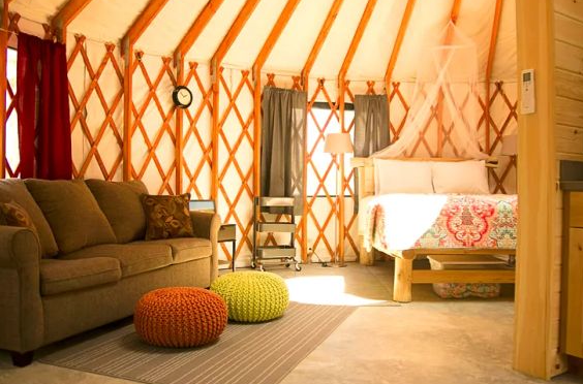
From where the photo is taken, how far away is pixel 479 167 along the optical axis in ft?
16.1

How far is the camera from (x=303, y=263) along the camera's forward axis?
5.02 meters

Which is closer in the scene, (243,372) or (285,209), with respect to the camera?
(243,372)

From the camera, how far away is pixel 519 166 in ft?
6.79

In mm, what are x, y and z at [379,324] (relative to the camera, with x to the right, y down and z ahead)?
(499, 749, 2801)

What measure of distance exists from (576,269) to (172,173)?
3460mm

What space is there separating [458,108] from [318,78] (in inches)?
57.2

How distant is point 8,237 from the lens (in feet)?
6.60

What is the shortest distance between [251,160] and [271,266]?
1.08m

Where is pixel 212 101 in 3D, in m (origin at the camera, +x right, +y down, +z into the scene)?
(-0.76, -0.87, 4.76)

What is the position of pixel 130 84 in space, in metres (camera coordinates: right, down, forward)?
(-1.36, -0.91, 4.22)

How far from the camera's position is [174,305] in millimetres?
2262

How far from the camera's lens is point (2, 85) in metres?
3.29

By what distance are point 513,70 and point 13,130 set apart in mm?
4672

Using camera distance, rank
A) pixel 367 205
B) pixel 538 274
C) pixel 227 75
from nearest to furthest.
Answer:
pixel 538 274 < pixel 367 205 < pixel 227 75

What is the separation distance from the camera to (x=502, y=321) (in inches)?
113

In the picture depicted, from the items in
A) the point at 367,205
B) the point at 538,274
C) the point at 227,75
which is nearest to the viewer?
the point at 538,274

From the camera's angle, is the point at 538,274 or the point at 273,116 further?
the point at 273,116

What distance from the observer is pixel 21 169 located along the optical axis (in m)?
3.35

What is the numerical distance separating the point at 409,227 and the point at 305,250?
192 centimetres

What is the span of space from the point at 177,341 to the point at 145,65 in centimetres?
288

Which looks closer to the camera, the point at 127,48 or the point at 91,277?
the point at 91,277

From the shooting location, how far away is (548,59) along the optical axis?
197 centimetres
